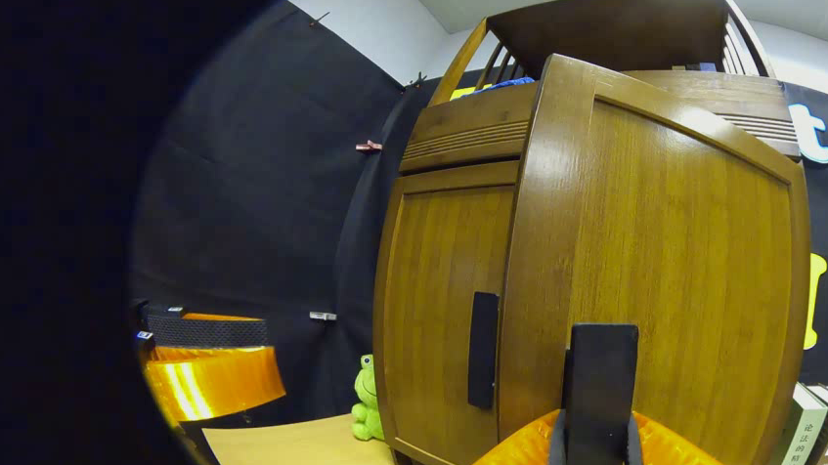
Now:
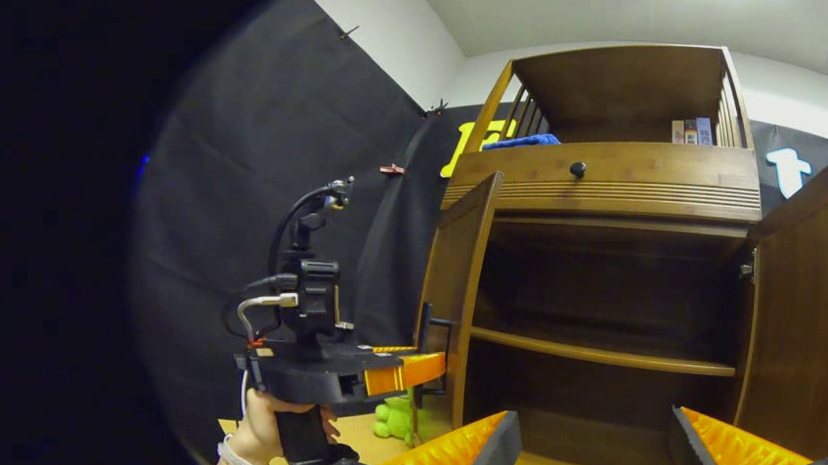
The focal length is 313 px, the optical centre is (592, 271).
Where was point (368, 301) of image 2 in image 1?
[349, 289]
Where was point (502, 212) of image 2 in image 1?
[470, 162]
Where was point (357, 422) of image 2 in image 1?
[331, 425]
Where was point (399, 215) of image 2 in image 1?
[377, 193]
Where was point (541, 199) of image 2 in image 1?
[513, 142]
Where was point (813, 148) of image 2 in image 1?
[825, 106]
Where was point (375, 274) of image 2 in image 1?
[354, 259]
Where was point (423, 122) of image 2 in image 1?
[401, 97]
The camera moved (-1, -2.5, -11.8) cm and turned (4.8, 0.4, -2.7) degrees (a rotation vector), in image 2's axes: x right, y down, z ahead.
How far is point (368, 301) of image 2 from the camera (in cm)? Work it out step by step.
In image 1: (349, 289)
Lens distortion: too large to triangulate
Estimated depth ~ 89.9 cm
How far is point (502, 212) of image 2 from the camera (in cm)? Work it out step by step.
In image 1: (470, 162)
Lens distortion: too large to triangulate
Estimated depth ~ 50.1 cm
